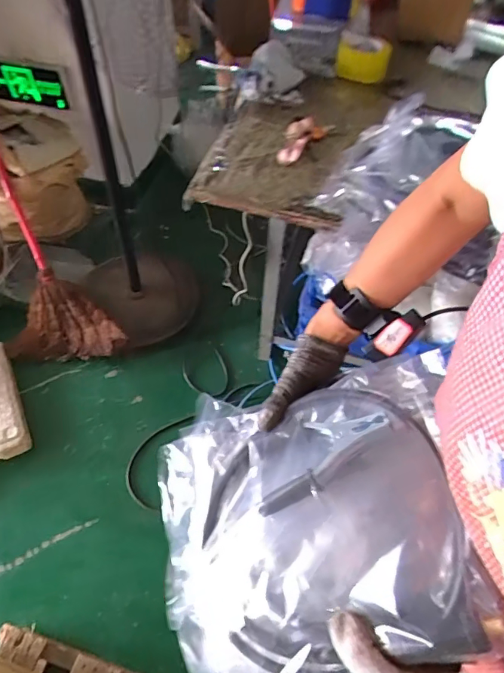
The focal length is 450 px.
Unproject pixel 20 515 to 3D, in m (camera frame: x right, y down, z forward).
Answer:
(-0.596, 0.459, 1.168)

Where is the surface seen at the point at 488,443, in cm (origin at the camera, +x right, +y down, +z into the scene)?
(13.8, 6.3, 26.5)

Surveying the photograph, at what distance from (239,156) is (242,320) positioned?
0.797 m

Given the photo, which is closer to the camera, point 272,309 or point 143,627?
point 143,627

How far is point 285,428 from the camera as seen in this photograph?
0.454m

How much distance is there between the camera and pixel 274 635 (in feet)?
1.295

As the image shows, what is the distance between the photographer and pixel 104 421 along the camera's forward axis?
1339mm

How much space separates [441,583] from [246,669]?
195mm

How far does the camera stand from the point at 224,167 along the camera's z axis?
0.829 m

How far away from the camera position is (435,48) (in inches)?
41.57

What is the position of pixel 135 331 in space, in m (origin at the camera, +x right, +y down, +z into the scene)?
(-0.373, -0.016, 1.453)

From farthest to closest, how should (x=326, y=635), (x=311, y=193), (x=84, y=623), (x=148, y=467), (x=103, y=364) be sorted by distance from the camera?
(x=103, y=364) → (x=148, y=467) → (x=84, y=623) → (x=311, y=193) → (x=326, y=635)

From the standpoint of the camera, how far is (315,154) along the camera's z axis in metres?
0.865

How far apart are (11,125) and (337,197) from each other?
1.423 meters

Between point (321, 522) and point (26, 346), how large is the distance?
131.3cm

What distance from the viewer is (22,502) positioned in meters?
1.186

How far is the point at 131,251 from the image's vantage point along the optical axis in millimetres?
1708

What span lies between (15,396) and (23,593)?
534 millimetres

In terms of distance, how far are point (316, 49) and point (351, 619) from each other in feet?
3.608

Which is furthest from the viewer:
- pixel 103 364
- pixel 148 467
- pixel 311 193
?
pixel 103 364

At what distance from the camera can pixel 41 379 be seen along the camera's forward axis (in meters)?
1.409

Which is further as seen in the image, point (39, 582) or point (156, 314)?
point (156, 314)

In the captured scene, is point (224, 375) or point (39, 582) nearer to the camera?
point (39, 582)
